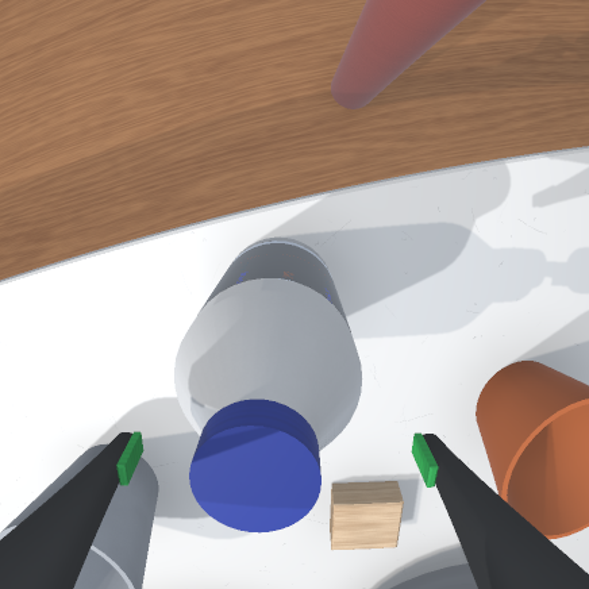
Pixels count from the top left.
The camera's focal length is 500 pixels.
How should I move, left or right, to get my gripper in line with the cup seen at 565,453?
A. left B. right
B.
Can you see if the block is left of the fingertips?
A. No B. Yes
A.
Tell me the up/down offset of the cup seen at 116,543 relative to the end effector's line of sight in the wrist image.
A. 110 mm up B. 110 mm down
B.
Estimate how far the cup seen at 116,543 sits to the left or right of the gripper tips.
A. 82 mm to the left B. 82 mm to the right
A.
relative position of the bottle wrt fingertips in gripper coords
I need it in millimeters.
3 mm to the left, then 19 mm up, then 11 mm forward
